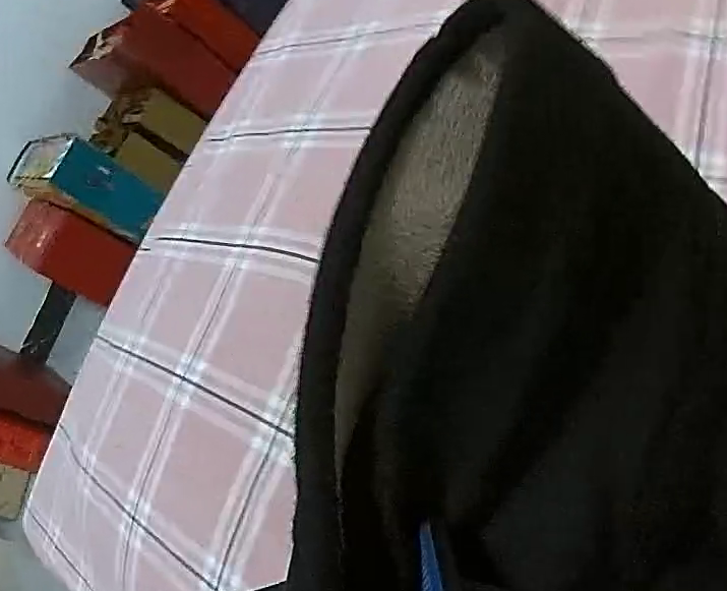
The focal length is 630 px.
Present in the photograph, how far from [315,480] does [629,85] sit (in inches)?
10.87

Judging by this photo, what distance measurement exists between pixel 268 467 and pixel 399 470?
21.6 centimetres

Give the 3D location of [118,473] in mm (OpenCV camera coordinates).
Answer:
(-162, 113, 380)

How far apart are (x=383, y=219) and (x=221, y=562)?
0.825 ft

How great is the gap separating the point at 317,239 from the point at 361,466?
0.879ft

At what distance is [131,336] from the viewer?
1.452ft

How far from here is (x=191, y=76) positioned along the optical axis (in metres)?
1.542

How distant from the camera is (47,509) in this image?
44.1 cm

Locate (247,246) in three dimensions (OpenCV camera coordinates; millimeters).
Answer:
(-74, -32, 400)

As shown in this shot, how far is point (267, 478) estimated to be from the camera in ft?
0.998

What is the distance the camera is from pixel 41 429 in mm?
1347

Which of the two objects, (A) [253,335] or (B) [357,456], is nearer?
(B) [357,456]

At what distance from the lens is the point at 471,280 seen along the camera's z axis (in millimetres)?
110

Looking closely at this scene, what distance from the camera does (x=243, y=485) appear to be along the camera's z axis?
31.1 centimetres

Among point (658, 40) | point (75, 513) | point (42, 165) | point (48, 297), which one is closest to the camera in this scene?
point (658, 40)

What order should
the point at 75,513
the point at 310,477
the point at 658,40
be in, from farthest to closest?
the point at 75,513, the point at 658,40, the point at 310,477

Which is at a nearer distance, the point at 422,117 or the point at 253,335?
the point at 422,117

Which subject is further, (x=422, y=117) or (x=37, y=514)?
(x=37, y=514)

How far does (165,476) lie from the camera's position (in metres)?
0.350

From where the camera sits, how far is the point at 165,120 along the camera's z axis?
1546 mm

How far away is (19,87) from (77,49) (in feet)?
0.731

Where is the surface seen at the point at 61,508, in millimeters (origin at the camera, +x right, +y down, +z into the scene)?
(-232, 155, 419)

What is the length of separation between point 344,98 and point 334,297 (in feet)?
1.113
